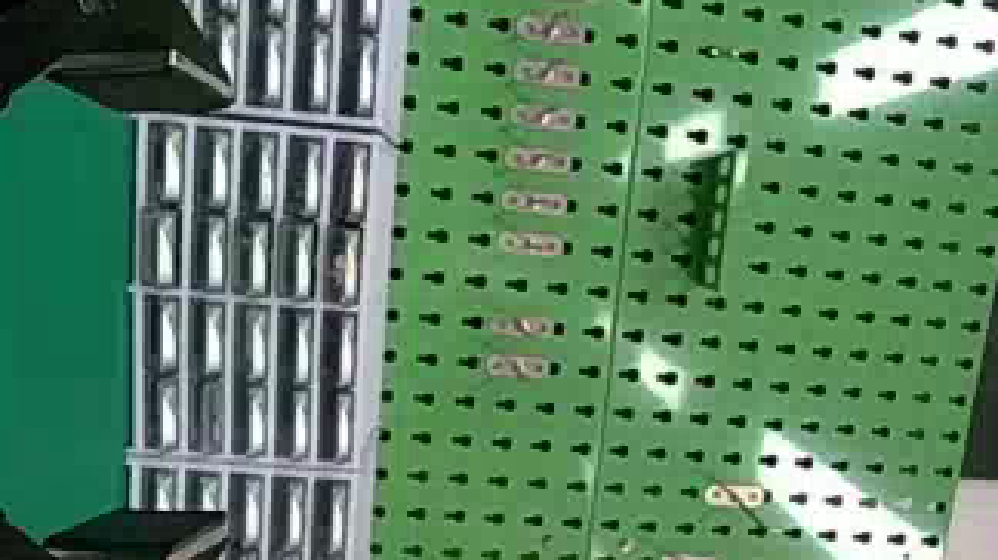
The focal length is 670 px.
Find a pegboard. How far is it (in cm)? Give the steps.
Pixel: (676, 493)
Opposite edges: (399, 264), (989, 306)
Size in the image = √((989 - 399)² + (306 - 264)²) = 591 px
Actual size ≈ 75.6 cm
Depth = focal length × actual size / size in the image = 670 × 75.6 / 591 = 85.7 cm
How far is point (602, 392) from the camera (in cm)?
83.1
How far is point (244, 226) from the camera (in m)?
0.62
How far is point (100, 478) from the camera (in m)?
0.60
